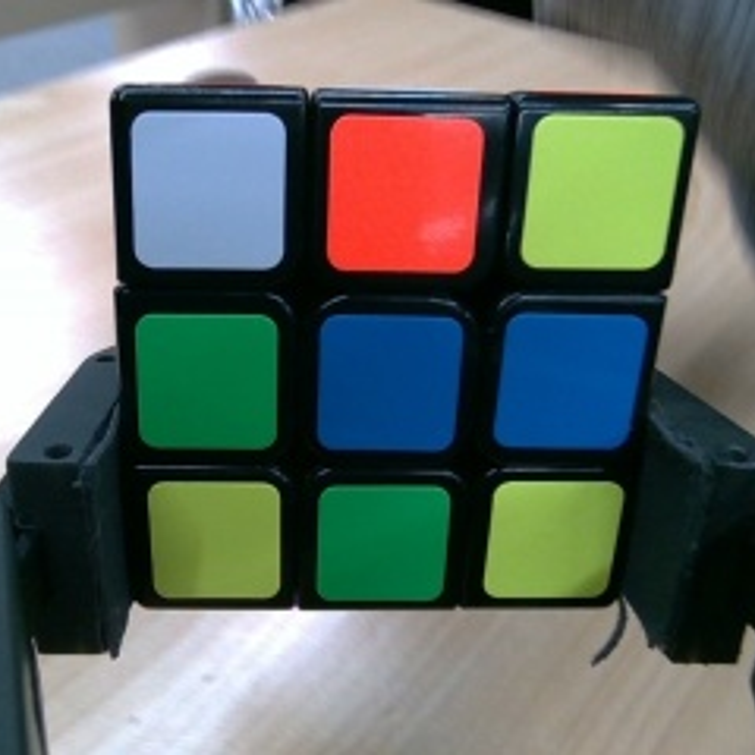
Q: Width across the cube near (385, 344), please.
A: Approximately 6.4 centimetres.
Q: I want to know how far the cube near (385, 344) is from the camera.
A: I'd say 8.0 centimetres.
